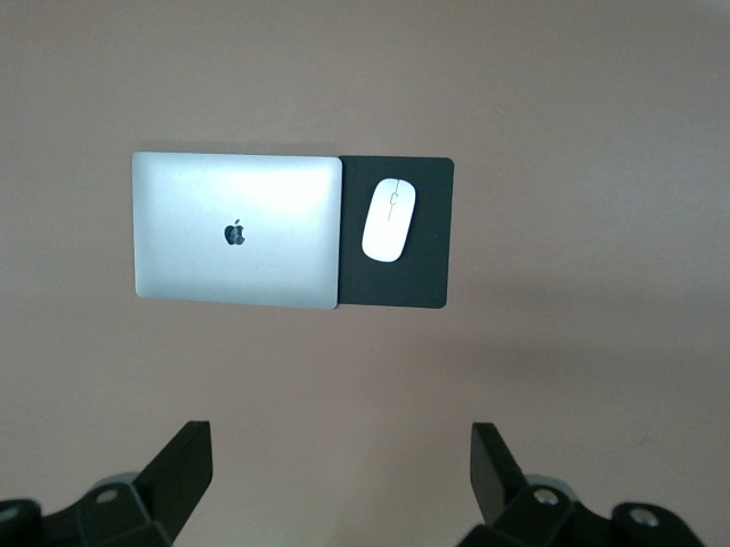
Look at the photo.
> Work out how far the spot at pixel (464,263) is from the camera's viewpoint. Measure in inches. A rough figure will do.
24
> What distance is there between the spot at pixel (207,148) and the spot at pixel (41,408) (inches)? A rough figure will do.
19
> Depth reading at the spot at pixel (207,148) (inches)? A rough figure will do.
25
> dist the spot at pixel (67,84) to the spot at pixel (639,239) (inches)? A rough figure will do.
33
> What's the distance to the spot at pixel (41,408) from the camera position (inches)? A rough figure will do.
27
